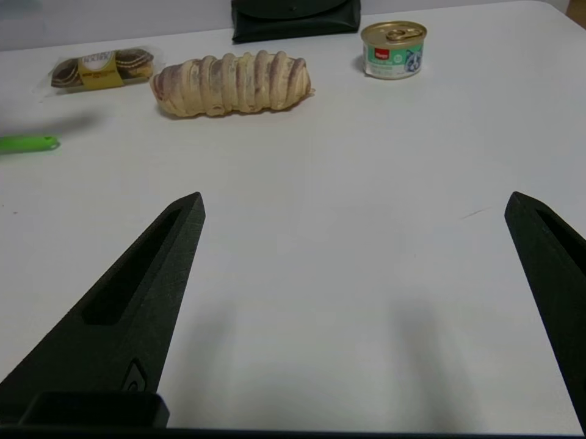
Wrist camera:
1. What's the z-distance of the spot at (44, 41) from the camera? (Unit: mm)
The z-distance from the camera to the spot at (44, 41) is 621 mm.
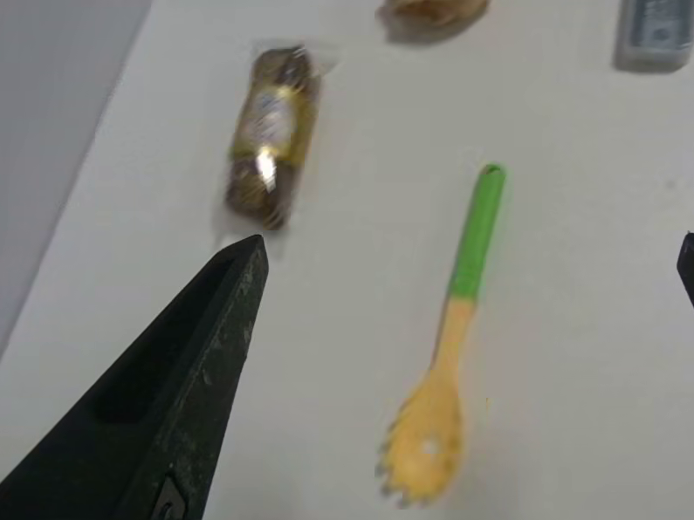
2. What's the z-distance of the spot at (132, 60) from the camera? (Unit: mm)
The z-distance from the camera to the spot at (132, 60) is 455 mm.
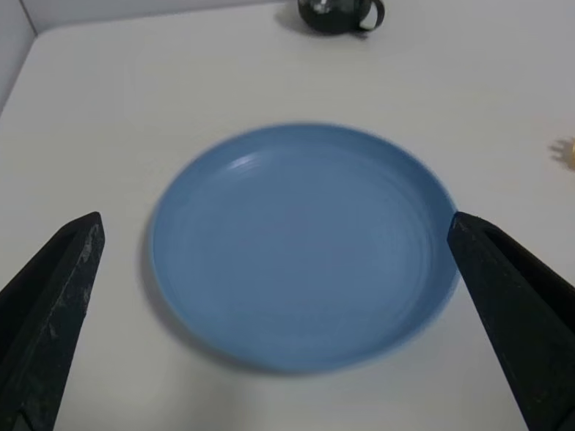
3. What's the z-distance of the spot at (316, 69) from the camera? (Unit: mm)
The z-distance from the camera to the spot at (316, 69) is 466 mm.
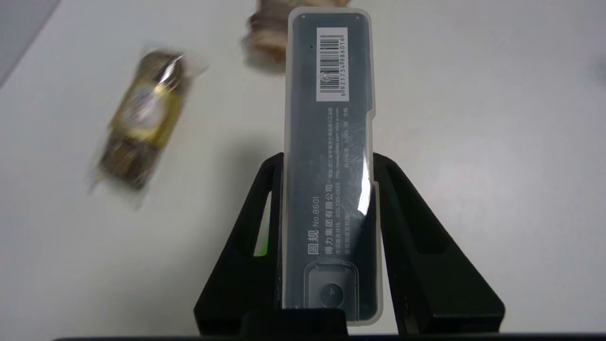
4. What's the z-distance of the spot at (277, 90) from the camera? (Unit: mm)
The z-distance from the camera to the spot at (277, 90) is 266 mm.
